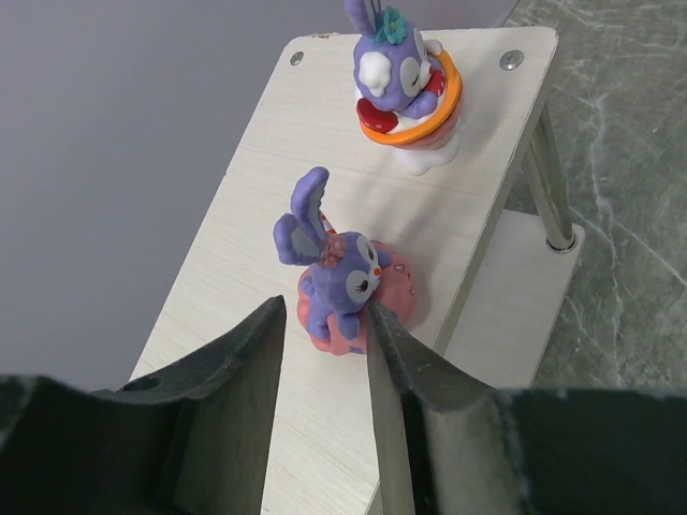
lateral correction for the purple bunny seen at [394, 67] = 2.5 cm to the right
the silver post seen at [540, 161] side relative to gripper (left/right) = right
forward distance from the gripper tips along the tool axis to the purple bunny seen at [394, 67] = 7.9 cm
forward distance from the gripper tips along the tool axis to the silver post seen at [540, 161] = 15.7 cm
